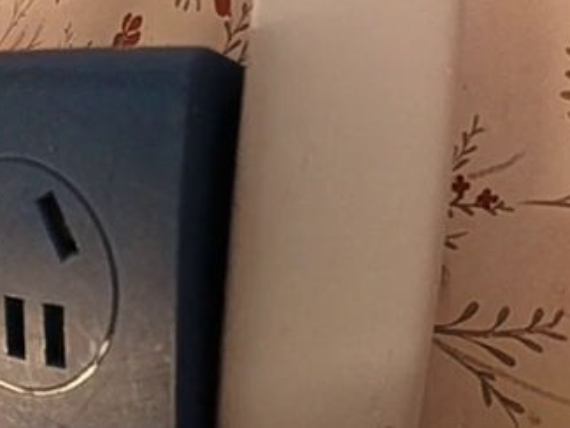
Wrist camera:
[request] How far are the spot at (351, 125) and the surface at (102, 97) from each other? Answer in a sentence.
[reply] From the spot at (351, 125) to the surface at (102, 97) it is 3.0cm.
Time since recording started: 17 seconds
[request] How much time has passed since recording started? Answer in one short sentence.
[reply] 17 seconds have passed since recording started.
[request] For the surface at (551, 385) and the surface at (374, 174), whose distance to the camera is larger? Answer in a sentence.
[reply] Comparing the surface at (551, 385) with the surface at (374, 174), the object at greater depth is the surface at (551, 385).
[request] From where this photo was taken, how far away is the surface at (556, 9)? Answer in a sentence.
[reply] The z-distance from the camera to the surface at (556, 9) is 10.6cm.
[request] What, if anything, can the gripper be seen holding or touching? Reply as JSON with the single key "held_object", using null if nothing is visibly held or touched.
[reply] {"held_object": null}
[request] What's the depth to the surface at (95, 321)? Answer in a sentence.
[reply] The depth of the surface at (95, 321) is 7.1cm.
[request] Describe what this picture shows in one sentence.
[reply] A close-up of a dark blue and grey socket panel with slotted holes beside a plain off-white upright piece, against a pinkish surface patterned with red flowers and dark leafy sprigs.
